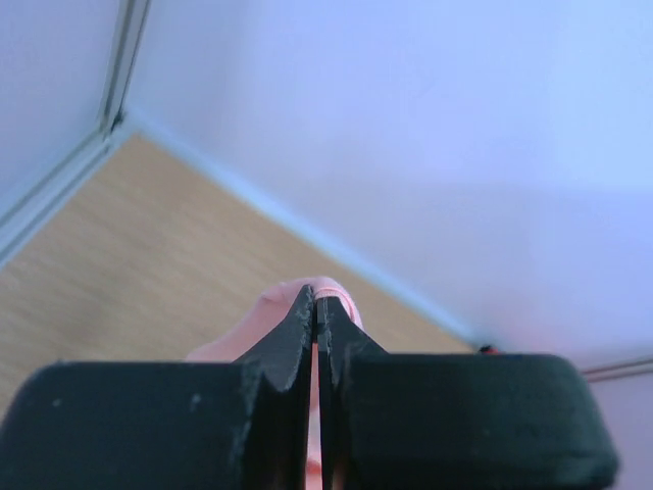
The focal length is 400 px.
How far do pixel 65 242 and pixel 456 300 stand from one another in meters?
0.76

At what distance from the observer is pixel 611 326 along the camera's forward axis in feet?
2.75

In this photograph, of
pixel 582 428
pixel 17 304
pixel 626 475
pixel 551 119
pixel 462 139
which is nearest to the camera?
pixel 582 428

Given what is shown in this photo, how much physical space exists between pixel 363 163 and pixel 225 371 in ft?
2.21

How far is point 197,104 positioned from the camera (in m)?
0.68

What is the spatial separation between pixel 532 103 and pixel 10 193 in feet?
2.43

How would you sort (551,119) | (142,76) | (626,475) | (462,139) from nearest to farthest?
1. (551,119)
2. (462,139)
3. (142,76)
4. (626,475)

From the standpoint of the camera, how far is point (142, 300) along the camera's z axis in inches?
23.41

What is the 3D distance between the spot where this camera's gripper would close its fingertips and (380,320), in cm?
71.5

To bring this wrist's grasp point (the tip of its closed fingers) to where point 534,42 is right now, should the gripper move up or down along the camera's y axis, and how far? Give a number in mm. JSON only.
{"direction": "up", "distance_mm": 268}

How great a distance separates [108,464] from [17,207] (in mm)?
691

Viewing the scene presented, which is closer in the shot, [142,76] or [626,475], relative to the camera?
[142,76]

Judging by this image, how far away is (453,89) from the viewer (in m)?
0.55

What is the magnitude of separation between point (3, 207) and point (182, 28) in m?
0.36

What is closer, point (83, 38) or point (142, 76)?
point (83, 38)

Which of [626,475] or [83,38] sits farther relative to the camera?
[626,475]

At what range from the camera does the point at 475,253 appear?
78.0cm

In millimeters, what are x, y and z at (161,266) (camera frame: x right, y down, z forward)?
(-263, 31, 634)

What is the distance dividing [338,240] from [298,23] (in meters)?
0.43

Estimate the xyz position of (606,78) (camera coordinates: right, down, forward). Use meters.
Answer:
(0.348, -0.211, 0.493)

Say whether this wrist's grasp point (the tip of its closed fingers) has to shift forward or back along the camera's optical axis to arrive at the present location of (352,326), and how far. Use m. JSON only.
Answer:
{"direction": "back", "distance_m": 0.045}

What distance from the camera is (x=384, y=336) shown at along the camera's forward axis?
82.8cm

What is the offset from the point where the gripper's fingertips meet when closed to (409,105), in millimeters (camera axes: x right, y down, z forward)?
(124, -226, 437)

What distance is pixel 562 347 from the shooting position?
939mm

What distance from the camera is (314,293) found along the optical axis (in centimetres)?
13.9

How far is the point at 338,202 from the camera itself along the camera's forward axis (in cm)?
76.8

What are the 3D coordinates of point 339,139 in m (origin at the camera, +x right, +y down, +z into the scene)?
(0.019, -0.178, 0.661)
